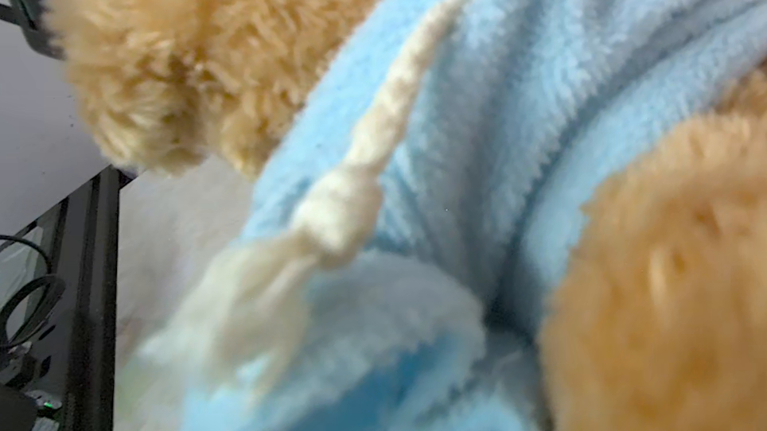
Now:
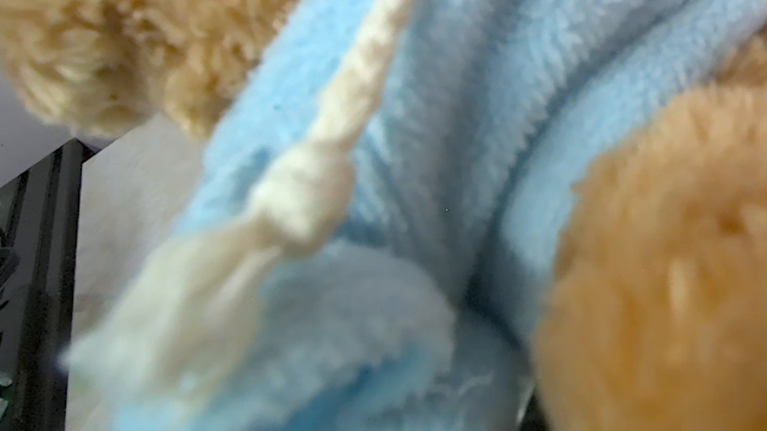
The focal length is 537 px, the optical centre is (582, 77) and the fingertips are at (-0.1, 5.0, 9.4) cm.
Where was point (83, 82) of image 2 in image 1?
[151, 127]
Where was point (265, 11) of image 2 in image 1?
[309, 60]
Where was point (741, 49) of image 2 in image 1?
[742, 81]
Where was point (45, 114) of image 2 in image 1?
[118, 157]
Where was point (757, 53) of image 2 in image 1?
[757, 85]
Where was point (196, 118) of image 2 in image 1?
[248, 157]
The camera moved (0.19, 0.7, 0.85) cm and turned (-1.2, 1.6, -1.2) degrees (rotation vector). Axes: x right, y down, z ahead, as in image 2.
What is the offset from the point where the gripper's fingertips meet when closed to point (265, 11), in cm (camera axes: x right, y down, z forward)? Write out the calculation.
In image 1: (309, 60)
Lens distortion: small, but non-square pixels can throw off triangulation
Depth by eye ~ 8.0 cm
Right of the camera = (x - centre x) * depth / focal length = (265 - 582) * 8.0 / 537 = -4.7 cm
Down from the camera = (y - centre y) * depth / focal length = (11 - 77) * 8.0 / 537 = -1.0 cm
Offset = (right, down, depth) - fingertips = (-4.7, -1.0, 8.0) - (-0.1, 5.0, 9.4) = (-4.6, -6.0, -1.4) cm
If I closed now, would that point be between the fingertips? no
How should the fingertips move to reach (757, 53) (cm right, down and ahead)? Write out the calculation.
In image 1: (757, 85)
Lens distortion: small, but non-square pixels can throw off triangulation
Depth by eye ~ 7.9 cm
Right of the camera = (x - centre x) * depth / focal length = (757 - 582) * 7.9 / 537 = 2.6 cm
Down from the camera = (y - centre y) * depth / focal length = (53 - 77) * 7.9 / 537 = -0.4 cm
Offset = (right, down, depth) - fingertips = (2.6, -0.4, 7.9) - (-0.1, 5.0, 9.4) = (2.7, -5.4, -1.5) cm
If I closed now, would that point be between the fingertips? no
